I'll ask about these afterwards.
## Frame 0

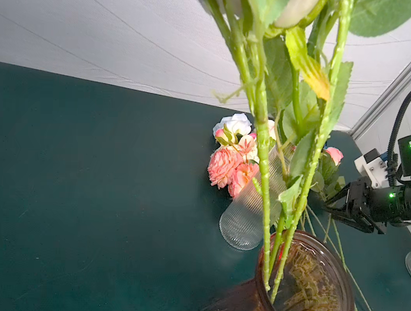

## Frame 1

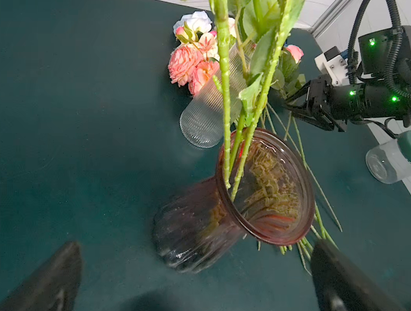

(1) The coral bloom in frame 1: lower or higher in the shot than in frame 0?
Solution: higher
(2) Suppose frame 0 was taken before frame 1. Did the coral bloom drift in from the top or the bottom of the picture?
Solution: the bottom
